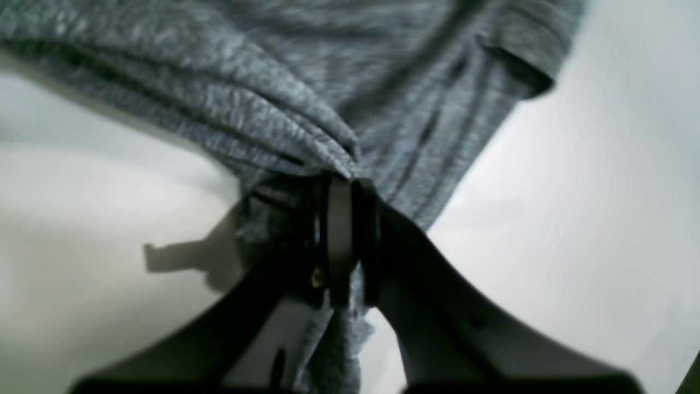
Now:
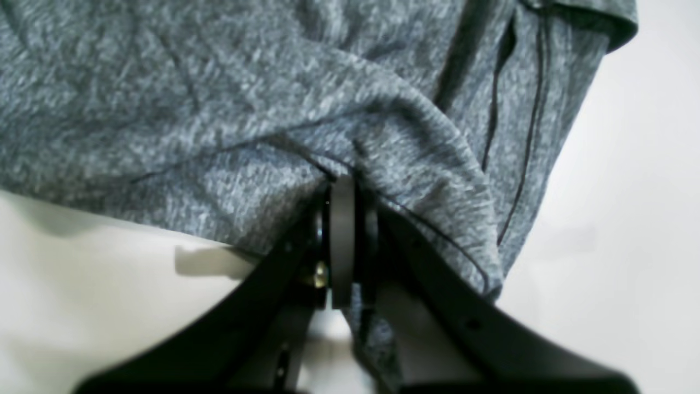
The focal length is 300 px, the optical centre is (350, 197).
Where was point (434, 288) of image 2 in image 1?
on the gripper
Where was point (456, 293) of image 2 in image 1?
on the gripper
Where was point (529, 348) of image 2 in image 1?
on the gripper
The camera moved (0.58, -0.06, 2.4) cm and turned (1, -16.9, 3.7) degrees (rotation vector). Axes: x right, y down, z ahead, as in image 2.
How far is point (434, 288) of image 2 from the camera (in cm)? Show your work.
Match in image 1: it moves with the camera, so can't triangulate
Depth by eye: about 6.3 cm
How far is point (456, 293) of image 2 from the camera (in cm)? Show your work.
Match in image 1: it moves with the camera, so can't triangulate
Depth by eye: about 6.2 cm
